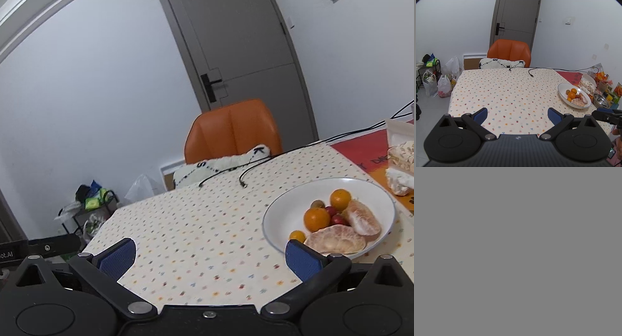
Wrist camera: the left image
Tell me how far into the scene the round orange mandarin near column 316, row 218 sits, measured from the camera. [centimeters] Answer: 30.7 cm
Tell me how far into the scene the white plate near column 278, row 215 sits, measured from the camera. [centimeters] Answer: 36.8 cm
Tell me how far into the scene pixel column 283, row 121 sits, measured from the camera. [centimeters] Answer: 183.6 cm
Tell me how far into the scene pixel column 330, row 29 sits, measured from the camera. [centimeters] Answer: 101.5 cm
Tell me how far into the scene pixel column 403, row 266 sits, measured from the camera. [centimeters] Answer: 19.3 cm
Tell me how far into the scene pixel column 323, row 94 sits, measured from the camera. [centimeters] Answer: 146.2 cm
